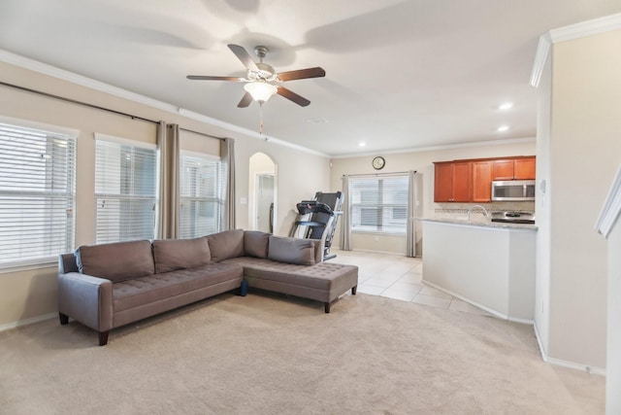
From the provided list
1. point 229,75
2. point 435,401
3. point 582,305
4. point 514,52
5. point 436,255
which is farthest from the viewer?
point 436,255

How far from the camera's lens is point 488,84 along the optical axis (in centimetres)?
342

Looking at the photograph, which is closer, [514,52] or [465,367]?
[465,367]

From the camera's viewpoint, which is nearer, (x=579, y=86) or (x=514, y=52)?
(x=579, y=86)

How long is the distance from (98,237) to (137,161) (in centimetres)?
112

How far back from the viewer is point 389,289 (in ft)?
14.7

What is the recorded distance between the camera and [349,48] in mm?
2656

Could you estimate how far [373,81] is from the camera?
337cm

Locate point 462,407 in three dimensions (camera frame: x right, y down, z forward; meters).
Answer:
(0.98, 1.28, 1.84)

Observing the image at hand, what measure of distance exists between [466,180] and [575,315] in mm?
4522

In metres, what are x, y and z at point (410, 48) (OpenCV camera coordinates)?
(0.93, -1.47, 2.64)

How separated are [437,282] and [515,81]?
9.64 feet

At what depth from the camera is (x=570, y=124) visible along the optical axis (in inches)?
90.4

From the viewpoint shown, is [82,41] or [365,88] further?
[365,88]

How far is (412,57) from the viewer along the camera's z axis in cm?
283

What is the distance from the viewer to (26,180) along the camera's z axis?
3025mm

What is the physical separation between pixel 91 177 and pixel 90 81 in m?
1.15

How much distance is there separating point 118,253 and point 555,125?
4408 mm

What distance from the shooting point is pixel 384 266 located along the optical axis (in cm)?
605

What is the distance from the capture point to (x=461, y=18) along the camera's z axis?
222 cm

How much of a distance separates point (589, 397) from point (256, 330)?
2638 mm

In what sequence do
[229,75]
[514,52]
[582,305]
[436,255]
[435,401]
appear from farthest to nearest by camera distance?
1. [436,255]
2. [229,75]
3. [514,52]
4. [582,305]
5. [435,401]

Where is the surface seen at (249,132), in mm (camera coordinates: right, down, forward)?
(-1220, -1503, 5770)
